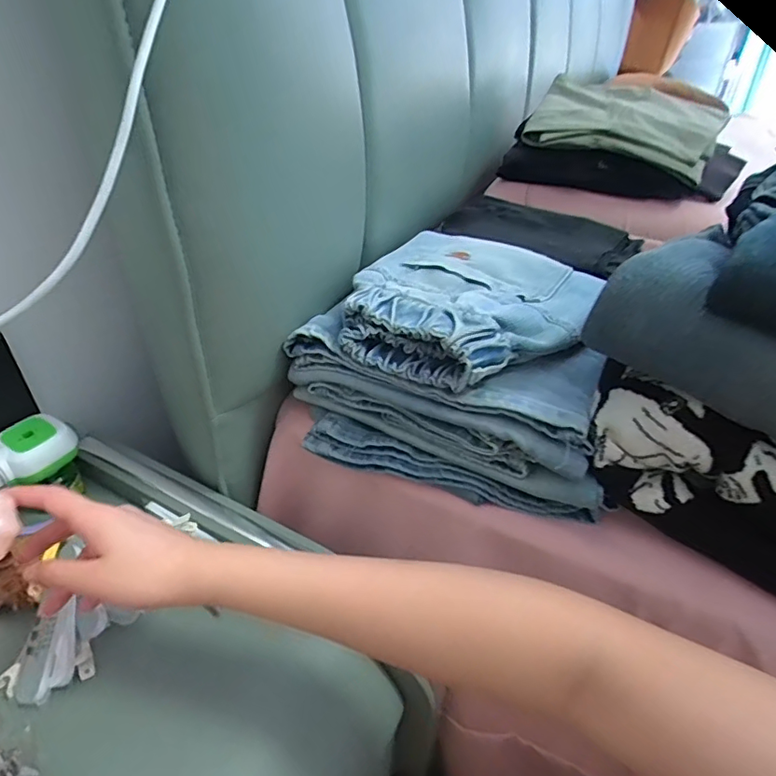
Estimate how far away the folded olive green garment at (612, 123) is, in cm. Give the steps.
Edges: (542, 99), (717, 142)
Actual size ≈ 23.4 cm
Size in the image = √((717 - 542)² + (142 - 99)²) = 180 px
Focal length ≈ 540 px
Depth = focal length × actual size / size in the image = 540 × 23.4 / 180 = 70.2 cm
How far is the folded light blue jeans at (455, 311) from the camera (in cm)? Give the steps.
Edges: (352, 283), (580, 340)
Actual size ≈ 20.3 cm
Size in the image = √((580 - 352)² + (340 - 283)²) = 235 px
Depth = focal length × actual size / size in the image = 540 × 20.3 / 235 = 46.6 cm
